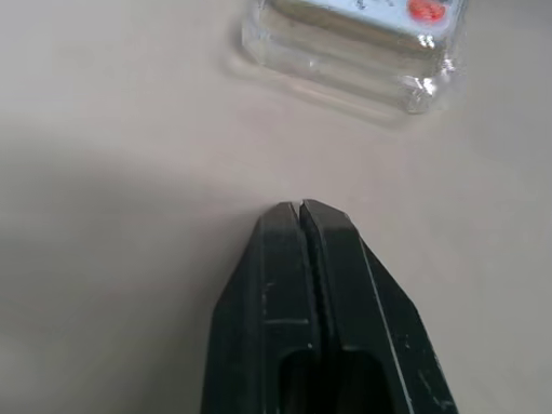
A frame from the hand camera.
Q: From the camera, how far is pixel column 320, row 149? Roughly is fine.
A: Depth: 109 mm.
Q: Is pixel column 421, row 237 more distant from the camera than 240 mm?
A: no
Q: Let me know the depth of pixel column 260, row 246. Roughly is fine.
A: That's 72 mm.
Q: Need depth of pixel column 237, row 207 from the camera. Roughly is fine.
A: That's 100 mm.
Q: How far away does pixel column 408, row 321 sit from the point where this was shot? Roughly is fine.
A: I'd say 62 mm.
Q: Guess how far pixel column 155, row 78 is from the lens. Roughly is fine.
A: I'd say 113 mm.
